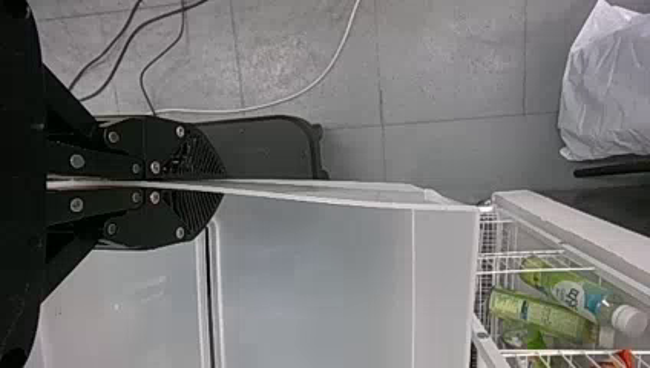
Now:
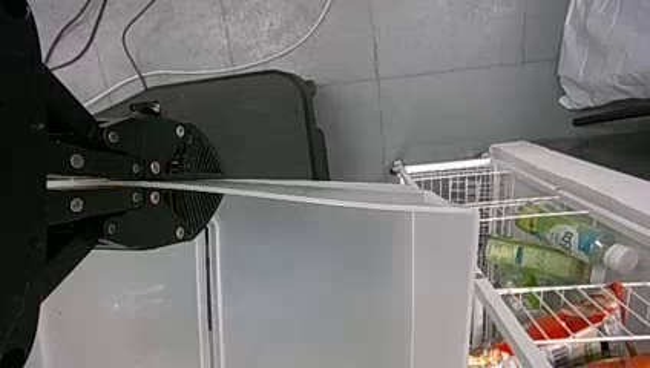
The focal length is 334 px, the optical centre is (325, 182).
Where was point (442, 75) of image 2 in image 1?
[445, 124]
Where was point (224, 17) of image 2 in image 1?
[238, 62]
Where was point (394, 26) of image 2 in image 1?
[400, 76]
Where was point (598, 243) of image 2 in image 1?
[605, 302]
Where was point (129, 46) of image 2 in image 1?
[146, 85]
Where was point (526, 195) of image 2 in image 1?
[529, 247]
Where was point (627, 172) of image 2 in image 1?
[631, 225]
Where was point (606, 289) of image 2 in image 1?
[615, 356]
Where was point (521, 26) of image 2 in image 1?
[522, 81]
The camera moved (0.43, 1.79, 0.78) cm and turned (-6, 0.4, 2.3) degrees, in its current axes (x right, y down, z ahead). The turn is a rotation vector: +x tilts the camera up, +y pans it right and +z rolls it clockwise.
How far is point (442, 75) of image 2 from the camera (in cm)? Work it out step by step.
Same point in image 1: (445, 124)
Lens distortion: small
Corrected for the turn = (445, 124) rotated by (6, -0.4, -2.3) degrees = (442, 82)
Disparity in y = 82 - 75 = 7 px, too small to triangulate
Estimated depth ≈ 94.9 cm
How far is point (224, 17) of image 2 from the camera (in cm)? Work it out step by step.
Same point in image 1: (238, 62)
Lens distortion: small
Corrected for the turn = (238, 62) rotated by (6, -0.4, -2.3) degrees = (226, 24)
Disparity in y = 24 - 17 = 7 px, too small to triangulate
Estimated depth ≈ 94.2 cm
